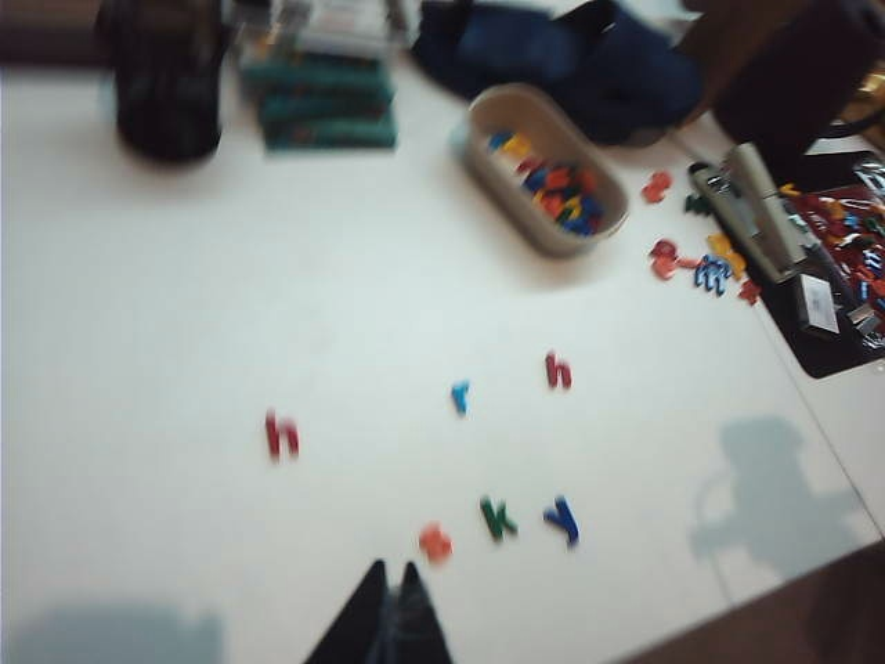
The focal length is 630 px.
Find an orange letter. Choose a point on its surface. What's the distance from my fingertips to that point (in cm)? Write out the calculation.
Where the fingertips would meet: pixel (392, 585), depth ≈ 9.5 cm
Orange letter: pixel (436, 544), depth ≈ 46.1 cm
Ahead = object depth - fingertip depth = 46.1 - 9.5 = 36.6 cm
Right of the fingertips ≈ -0.4 cm
Down from the fingertips ≈ 11.7 cm
Straight-line distance = √(ahead² + right² + down²) = √(36.6² + (-0.4)² + 11.7²) = 38.4 cm
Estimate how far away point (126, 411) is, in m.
0.446
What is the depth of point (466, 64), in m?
0.660
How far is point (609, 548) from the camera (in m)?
0.499
